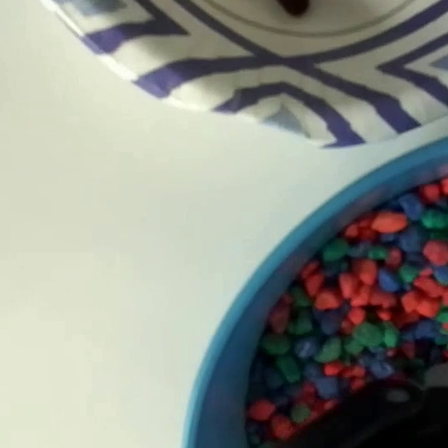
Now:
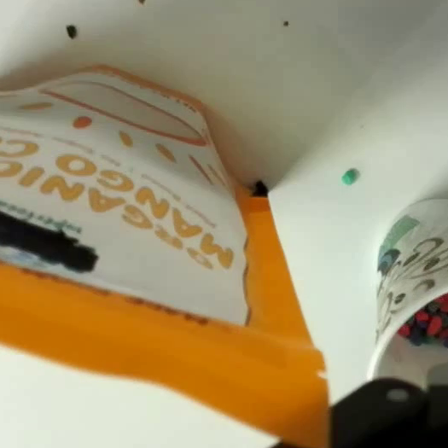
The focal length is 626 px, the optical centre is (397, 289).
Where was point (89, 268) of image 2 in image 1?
out of view
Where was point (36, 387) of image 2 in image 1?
out of view
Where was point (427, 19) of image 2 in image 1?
out of view
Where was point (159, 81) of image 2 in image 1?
out of view
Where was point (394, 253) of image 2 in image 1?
out of view
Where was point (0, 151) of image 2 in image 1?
out of view
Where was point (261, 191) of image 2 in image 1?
out of view
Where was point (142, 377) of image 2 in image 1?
out of view
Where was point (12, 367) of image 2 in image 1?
out of view
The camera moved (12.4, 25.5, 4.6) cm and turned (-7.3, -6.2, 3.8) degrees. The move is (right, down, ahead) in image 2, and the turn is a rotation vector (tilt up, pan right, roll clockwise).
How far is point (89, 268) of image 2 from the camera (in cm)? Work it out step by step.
In image 1: out of view, so can't triangulate
Estimated depth ≈ 13.3 cm
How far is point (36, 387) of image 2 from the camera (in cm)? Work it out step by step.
In image 1: out of view, so can't triangulate
Estimated depth ≈ 32.6 cm
